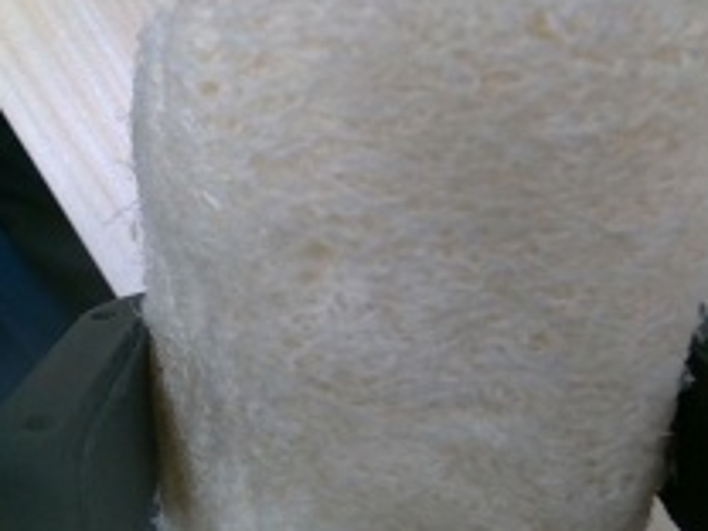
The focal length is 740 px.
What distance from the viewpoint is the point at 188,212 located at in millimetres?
68

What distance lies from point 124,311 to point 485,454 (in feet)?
0.155

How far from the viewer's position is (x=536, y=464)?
0.070 m

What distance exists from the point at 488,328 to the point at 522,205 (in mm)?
11

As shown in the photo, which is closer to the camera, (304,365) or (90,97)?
(304,365)

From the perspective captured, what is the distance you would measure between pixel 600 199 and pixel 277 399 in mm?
34

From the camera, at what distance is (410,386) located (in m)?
0.067

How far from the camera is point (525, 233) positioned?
0.208 ft

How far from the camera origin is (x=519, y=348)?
67 mm

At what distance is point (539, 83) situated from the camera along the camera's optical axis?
5.9 centimetres

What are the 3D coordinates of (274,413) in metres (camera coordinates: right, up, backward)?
(-0.008, -0.014, -0.071)

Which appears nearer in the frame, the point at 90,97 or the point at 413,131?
the point at 413,131

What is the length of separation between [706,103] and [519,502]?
40 mm

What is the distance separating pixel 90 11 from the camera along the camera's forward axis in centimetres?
17.5

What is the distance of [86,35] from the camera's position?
0.176 m

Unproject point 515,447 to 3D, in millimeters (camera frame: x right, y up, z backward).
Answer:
(15, -17, -69)

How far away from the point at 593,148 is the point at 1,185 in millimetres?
280

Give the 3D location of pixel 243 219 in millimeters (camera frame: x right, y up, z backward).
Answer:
(-10, 4, -65)

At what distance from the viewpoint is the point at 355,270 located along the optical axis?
0.213 feet

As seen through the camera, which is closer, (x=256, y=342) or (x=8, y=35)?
(x=256, y=342)
